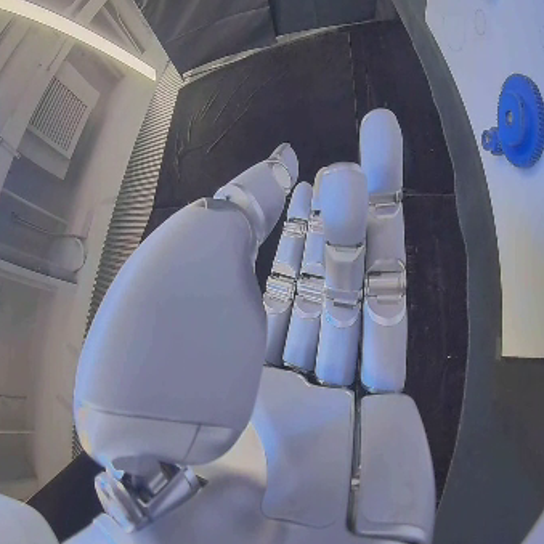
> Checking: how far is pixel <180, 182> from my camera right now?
94.8 cm
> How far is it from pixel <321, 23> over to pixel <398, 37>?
41.1 cm
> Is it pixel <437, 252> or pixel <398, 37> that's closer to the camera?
pixel <437, 252>
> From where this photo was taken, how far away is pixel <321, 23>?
85.0 cm
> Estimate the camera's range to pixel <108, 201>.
114.0 cm
